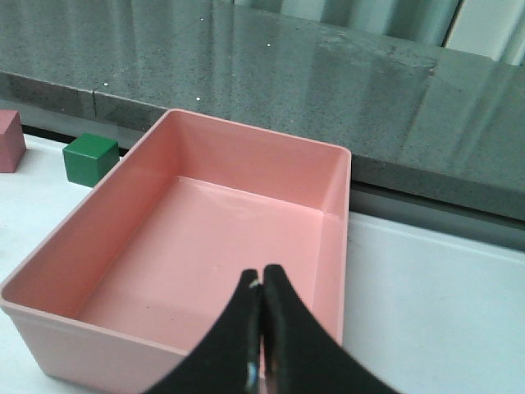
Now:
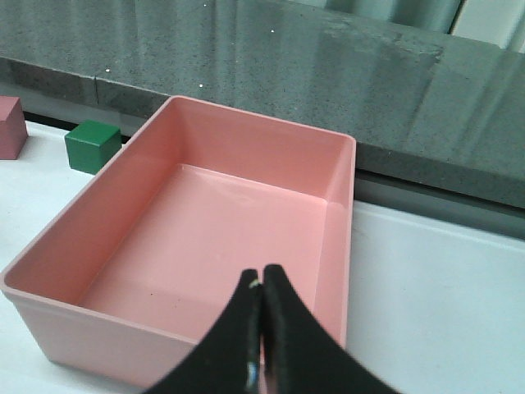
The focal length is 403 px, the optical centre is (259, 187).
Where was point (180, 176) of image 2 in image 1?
[178, 189]
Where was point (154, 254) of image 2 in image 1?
[151, 266]
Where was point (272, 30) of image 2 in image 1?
[268, 44]
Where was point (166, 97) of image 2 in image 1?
[163, 110]
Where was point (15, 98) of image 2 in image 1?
[14, 112]
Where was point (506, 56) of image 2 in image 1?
[499, 68]
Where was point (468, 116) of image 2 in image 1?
[462, 128]
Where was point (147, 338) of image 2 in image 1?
[143, 351]
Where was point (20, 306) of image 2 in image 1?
[17, 320]
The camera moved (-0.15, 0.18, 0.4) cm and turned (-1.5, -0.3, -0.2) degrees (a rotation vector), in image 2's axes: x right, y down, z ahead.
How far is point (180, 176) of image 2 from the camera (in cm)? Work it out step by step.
Match in image 1: (178, 189)
Lens distortion: small
Without the rotation = (178, 189) rotated by (1.5, 0.3, 0.2) degrees = (180, 178)
Parallax in y = 178 - 176 = 2 px, too small to triangulate
Depth by eye ~ 53.7 cm
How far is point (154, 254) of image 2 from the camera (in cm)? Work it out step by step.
Match in image 1: (151, 266)
Lens distortion: small
Without the rotation = (151, 266) rotated by (1.5, 0.3, 0.2) degrees = (154, 255)
Parallax in y = 255 - 254 = 1 px, too small to triangulate
Depth by eye ~ 42.8 cm
